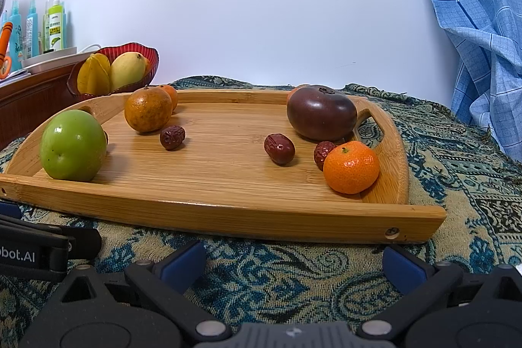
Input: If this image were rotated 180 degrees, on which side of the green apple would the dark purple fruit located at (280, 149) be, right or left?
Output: left
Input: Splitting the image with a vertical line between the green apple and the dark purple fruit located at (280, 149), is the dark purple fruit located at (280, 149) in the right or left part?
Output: right
